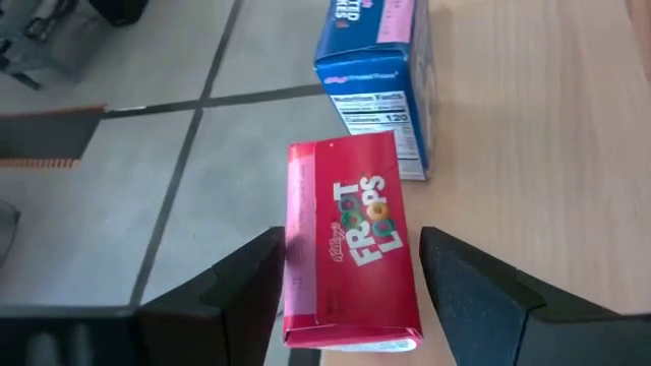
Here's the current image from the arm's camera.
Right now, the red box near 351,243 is 1.0cm from the gripper tips.
